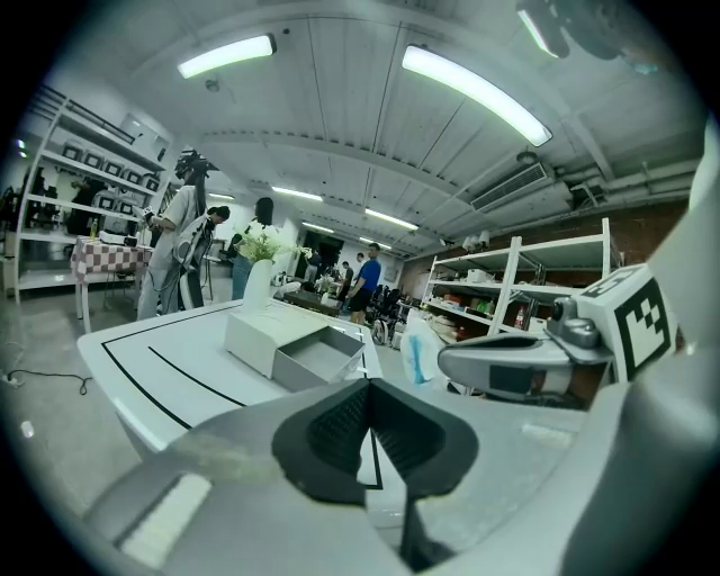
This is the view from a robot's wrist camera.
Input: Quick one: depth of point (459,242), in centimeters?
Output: 337 centimeters.
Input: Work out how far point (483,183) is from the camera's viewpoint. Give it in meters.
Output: 1.79 meters.
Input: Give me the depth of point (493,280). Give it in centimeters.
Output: 184 centimeters.
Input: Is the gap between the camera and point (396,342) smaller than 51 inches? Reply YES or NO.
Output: NO.
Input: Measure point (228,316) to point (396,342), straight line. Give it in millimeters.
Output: 2875 millimeters.
